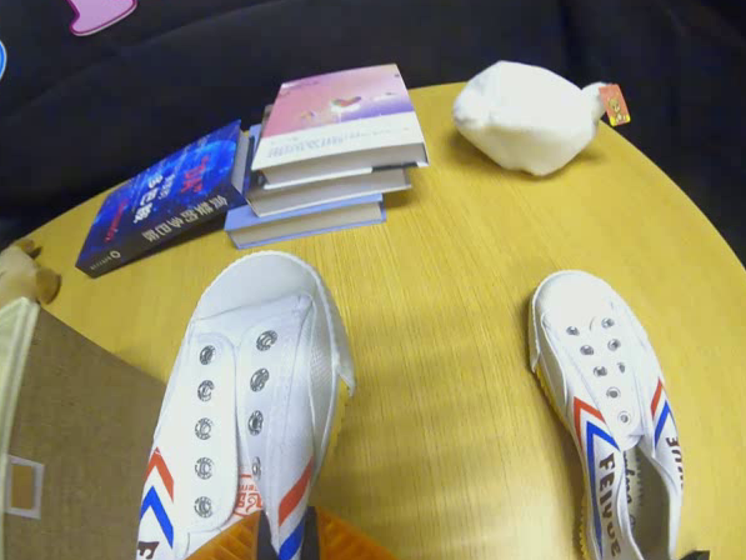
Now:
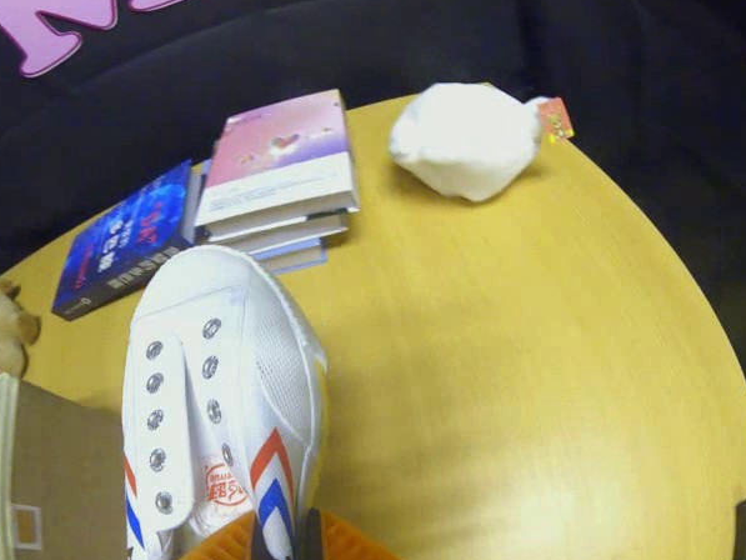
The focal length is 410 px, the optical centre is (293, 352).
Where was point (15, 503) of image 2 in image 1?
[13, 457]
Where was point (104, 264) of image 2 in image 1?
[140, 215]
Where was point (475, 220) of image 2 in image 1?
[537, 194]
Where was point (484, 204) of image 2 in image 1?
[546, 179]
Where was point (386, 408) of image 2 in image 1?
[455, 370]
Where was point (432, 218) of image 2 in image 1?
[495, 188]
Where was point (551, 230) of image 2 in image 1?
[610, 209]
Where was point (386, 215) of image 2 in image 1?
[448, 183]
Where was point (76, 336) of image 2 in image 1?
[101, 293]
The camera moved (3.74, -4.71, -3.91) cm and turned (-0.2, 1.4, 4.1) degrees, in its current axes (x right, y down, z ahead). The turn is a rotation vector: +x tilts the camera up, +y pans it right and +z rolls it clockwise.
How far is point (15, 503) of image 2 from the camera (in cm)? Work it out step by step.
Match in image 1: (13, 457)
Lens distortion: too large to triangulate
Depth ≈ 23.1 cm
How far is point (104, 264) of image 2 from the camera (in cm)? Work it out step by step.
Match in image 1: (140, 215)
Lens distortion: too large to triangulate
Depth ≈ 48.8 cm
